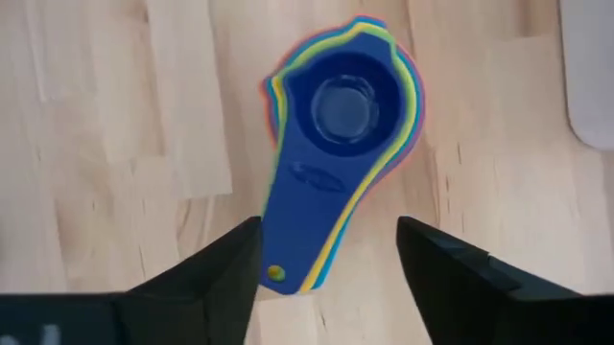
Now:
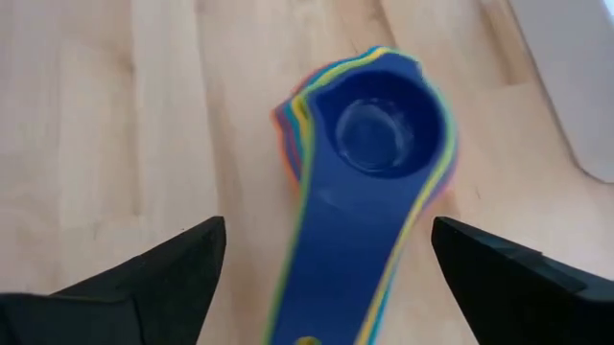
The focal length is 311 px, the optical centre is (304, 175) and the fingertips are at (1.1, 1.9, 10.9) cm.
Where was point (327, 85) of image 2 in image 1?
[302, 67]
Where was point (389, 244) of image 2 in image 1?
[338, 210]
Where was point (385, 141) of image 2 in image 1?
[356, 113]
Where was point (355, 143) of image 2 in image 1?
[327, 116]
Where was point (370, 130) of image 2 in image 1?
[343, 104]
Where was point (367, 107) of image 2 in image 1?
[342, 83]
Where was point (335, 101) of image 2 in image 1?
[310, 80]
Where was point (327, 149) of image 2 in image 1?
[295, 128]
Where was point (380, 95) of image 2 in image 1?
[354, 72]
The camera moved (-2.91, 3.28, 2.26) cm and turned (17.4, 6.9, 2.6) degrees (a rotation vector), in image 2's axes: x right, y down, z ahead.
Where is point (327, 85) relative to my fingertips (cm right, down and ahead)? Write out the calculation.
Same point in image 1: (302, 67)
Lens distortion: small
Without the rotation = (302, 67) rotated by (-17.4, -6.9, -2.6) degrees = (263, 166)
Shift in y = 166 - 85 = 81 px
Pixels from centre = 166 - 175 = -9 px
Depth = (focal length * move down - pixels from centre * move ahead) / shift = (311 * 3.28 - (-9) * 2.26) / 81 = (1020.08 - (-20.34)) / 81 = 1040.42 / 81 = 12.8 cm
Right of the camera = (x - centre x) * depth / focal length = (327 - 304) * 12.8 / 311 = 0.9 cm
Down from the camera = (y - centre y) * depth / focal length = (85 - 175) * 12.8 / 311 = -3.7 cm
From the fingertips = (right, down, depth) - fingertips = (0.9, -3.7, 12.8) - (1.1, 1.9, 10.9) = (-0.2, -5.6, 1.9) cm
Would closing now pinch that exact spot? no
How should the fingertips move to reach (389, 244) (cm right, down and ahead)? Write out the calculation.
Same point in image 1: (338, 210)
Lens distortion: small
Without the rotation = (338, 210) rotated by (-17.4, -6.9, -2.6) degrees = (305, 311)
Shift in x = 305 - 389 = -84 px
Pixels from centre = 305 - 304 = 1 px
Depth = (focal length * move right - pixels from centre * move ahead) / shift = (311 * (-2.91) - 1 * 2.26) / (-84) = (-905.01 - 2.26) / (-84) = -907.27 / (-84) = 10.8 cm
Right of the camera = (x - centre x) * depth / focal length = (389 - 304) * 10.8 / 311 = 3.0 cm
Down from the camera = (y - centre y) * depth / focal length = (244 - 175) * 10.8 / 311 = 2.4 cm
From the fingertips = (right, down, depth) - fingertips = (3.0, 2.4, 10.8) - (1.1, 1.9, 10.9) = (1.9, 0.5, -0.1) cm
Would closing now pinch that exact spot? yes
